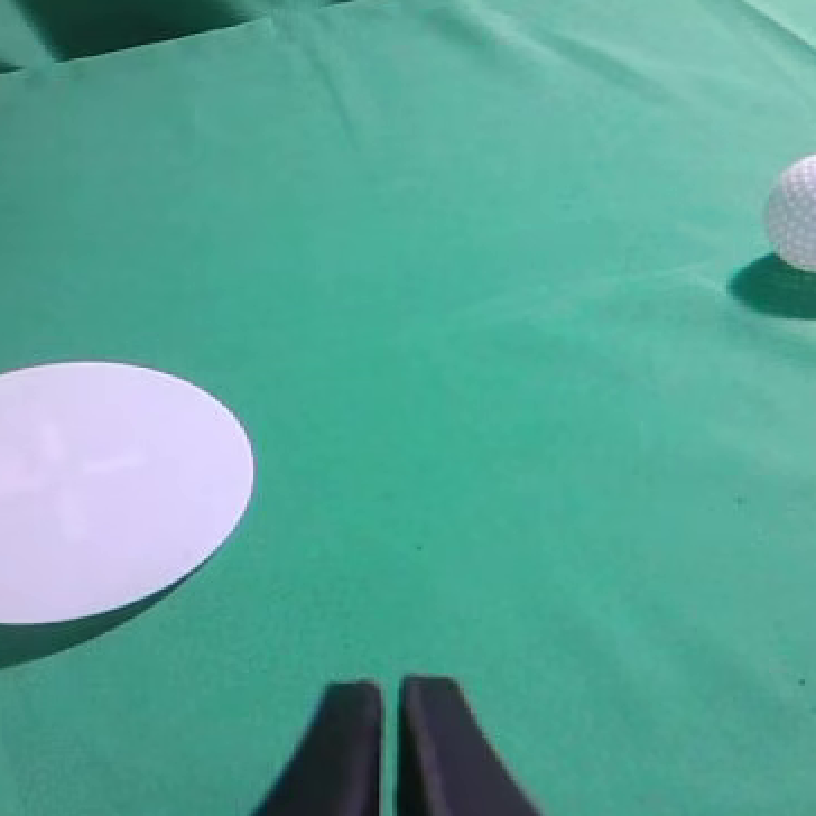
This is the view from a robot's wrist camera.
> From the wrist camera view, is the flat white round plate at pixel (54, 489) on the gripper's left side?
Yes.
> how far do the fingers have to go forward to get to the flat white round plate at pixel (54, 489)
21.6 centimeters.
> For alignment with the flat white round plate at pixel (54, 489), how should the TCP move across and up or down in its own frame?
Left 10.3 centimeters and down 5.5 centimeters.
